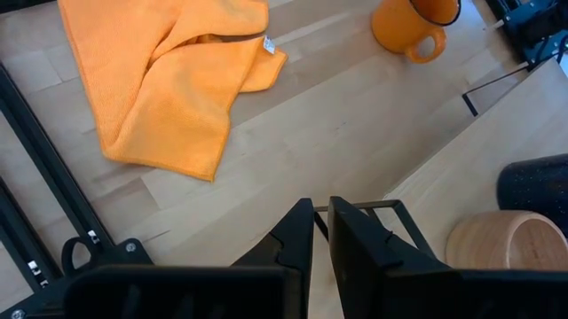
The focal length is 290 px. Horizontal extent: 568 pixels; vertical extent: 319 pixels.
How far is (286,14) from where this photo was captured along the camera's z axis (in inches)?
18.26

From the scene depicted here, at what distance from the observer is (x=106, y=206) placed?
0.333m

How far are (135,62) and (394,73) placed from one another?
418 millimetres

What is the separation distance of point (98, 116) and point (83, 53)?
3.31 inches

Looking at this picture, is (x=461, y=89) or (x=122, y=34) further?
(x=461, y=89)

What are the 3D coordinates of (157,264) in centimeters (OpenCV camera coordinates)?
(-15.3, 12.2, 33.8)

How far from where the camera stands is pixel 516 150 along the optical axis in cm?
36.2

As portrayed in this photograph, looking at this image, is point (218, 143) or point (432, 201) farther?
point (218, 143)

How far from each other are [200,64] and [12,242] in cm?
27.8

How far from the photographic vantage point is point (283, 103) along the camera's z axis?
43.3 cm

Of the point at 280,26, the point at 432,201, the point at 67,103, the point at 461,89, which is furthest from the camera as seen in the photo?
the point at 461,89

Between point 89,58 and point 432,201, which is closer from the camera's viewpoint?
point 432,201

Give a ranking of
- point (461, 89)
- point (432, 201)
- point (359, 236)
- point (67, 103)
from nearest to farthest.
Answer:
point (359, 236)
point (432, 201)
point (67, 103)
point (461, 89)

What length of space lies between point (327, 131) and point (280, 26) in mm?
185

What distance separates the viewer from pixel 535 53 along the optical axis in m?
0.629

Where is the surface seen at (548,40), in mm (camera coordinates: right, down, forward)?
(567, -264, 618)

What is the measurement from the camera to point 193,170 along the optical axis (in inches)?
14.33

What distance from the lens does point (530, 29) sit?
24.44 inches

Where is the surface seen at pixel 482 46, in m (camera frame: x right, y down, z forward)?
(0.425, -0.251, 0.617)

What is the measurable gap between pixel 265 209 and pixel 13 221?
0.271m

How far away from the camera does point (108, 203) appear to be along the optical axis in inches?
13.17

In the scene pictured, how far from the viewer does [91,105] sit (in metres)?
0.341

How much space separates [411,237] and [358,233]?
0.199 m
